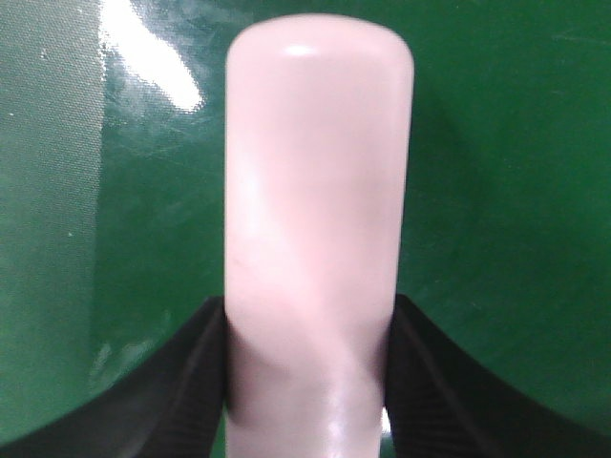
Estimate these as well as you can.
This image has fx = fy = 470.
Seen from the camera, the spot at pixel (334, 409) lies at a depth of 108 millimetres.
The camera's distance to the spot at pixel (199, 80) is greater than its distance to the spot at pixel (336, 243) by 103 millimetres.
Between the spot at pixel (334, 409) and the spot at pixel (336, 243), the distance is 38 millimetres.
